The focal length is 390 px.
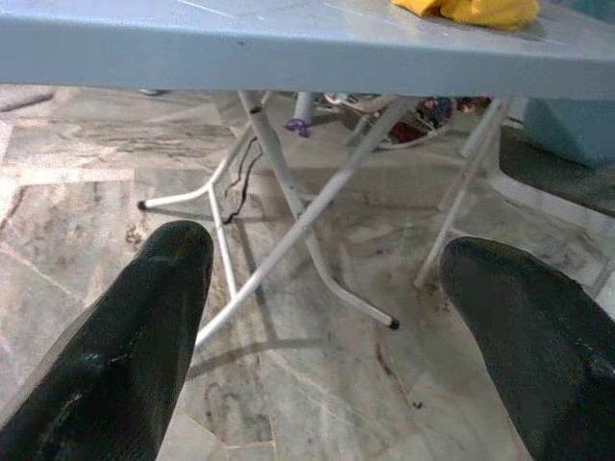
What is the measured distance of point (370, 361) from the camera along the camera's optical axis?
92.9cm

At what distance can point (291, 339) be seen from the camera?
93.8 cm

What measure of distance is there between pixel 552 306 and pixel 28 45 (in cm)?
28.7

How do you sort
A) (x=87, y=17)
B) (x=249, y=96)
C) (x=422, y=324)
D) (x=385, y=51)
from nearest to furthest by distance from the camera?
(x=87, y=17) < (x=385, y=51) < (x=249, y=96) < (x=422, y=324)

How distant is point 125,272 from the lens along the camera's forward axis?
2.92 inches

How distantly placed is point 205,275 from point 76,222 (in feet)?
3.79

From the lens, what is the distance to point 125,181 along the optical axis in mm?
1218

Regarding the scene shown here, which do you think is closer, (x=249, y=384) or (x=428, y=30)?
(x=428, y=30)

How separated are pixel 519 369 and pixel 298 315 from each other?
93.9 centimetres

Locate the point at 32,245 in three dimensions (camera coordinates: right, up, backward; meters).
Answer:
(-0.705, -0.037, -0.991)

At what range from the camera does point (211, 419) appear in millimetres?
784

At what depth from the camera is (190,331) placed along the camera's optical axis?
82mm

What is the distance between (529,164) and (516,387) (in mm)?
933

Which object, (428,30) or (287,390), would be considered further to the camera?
(287,390)

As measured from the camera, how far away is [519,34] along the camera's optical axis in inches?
14.81

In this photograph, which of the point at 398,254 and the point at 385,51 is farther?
the point at 398,254

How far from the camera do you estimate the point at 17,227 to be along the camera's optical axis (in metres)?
1.03

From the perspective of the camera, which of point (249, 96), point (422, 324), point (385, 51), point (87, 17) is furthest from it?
point (422, 324)

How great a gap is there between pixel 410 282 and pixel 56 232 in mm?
979

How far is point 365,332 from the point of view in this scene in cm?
98.4

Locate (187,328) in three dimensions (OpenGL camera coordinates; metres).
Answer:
(-0.024, -0.020, -0.079)

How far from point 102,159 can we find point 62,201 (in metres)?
0.22

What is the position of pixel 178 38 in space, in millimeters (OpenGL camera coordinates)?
(-84, 123, -249)
